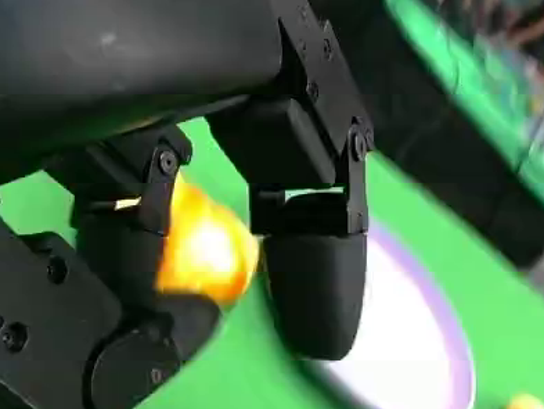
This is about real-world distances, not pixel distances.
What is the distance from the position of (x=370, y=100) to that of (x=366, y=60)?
0.07 m

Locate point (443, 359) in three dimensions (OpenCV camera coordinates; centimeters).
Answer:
(13.5, 12.2, 41.8)

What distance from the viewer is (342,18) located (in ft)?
3.20

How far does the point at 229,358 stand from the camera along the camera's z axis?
0.30 m

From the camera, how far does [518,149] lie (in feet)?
3.24

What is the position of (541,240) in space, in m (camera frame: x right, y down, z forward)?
(0.528, 0.071, 1.043)

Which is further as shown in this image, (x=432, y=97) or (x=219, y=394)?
(x=432, y=97)

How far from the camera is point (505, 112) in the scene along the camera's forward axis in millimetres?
1053

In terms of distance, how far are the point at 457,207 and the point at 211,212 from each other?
858 mm

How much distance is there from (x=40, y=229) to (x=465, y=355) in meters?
0.32

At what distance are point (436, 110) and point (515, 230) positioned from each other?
0.29 meters

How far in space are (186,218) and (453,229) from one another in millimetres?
488

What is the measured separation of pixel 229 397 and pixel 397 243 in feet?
0.79

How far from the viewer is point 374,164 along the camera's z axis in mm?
666

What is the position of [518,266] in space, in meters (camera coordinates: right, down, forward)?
(0.498, 0.126, 1.079)

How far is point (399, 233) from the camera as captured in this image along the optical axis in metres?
0.56

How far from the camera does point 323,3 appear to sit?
0.97 m

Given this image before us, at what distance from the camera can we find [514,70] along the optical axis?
1.47 meters

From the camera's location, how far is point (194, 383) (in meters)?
0.27
